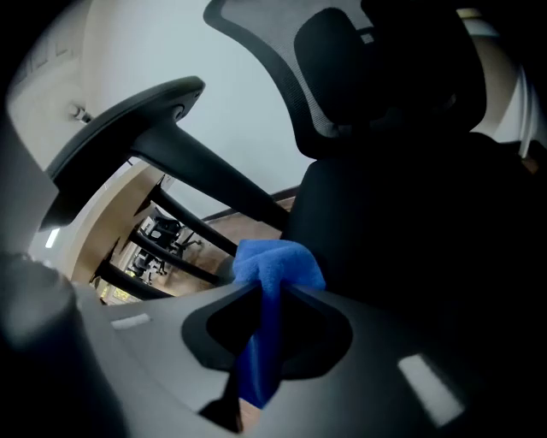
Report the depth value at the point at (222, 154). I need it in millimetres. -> 808 millimetres.
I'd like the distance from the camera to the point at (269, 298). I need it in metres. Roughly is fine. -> 0.09 metres.
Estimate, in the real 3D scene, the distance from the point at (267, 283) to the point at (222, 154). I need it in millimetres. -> 933 millimetres.
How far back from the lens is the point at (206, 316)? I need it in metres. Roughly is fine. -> 0.05 metres.
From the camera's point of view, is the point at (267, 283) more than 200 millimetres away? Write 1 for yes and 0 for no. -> 0
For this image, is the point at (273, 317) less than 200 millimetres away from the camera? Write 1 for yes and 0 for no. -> 1
